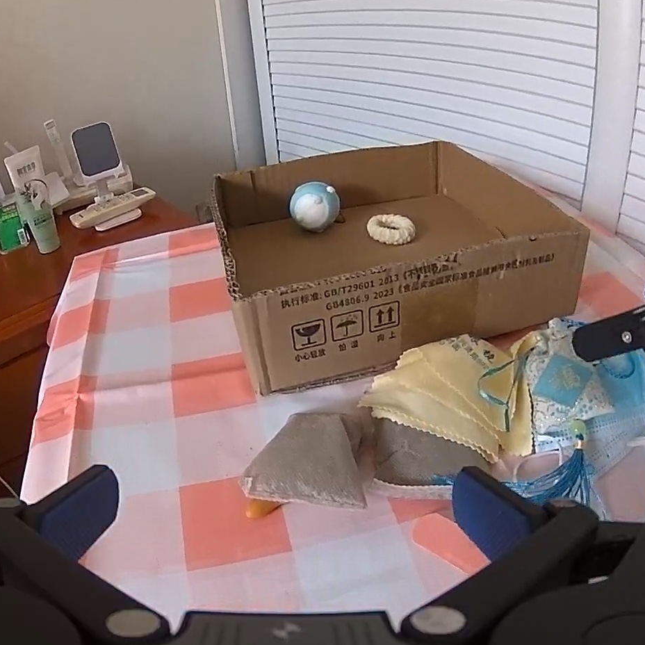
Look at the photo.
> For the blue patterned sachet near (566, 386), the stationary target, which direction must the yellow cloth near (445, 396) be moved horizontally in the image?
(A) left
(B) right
B
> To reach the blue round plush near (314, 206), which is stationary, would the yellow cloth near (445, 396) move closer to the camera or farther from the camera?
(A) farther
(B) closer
A
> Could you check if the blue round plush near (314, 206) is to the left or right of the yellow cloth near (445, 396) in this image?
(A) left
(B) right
A
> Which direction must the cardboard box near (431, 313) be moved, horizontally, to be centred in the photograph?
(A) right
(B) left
B
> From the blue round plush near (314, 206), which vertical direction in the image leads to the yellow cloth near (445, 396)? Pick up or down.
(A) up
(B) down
B
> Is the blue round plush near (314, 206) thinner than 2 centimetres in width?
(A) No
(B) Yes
A
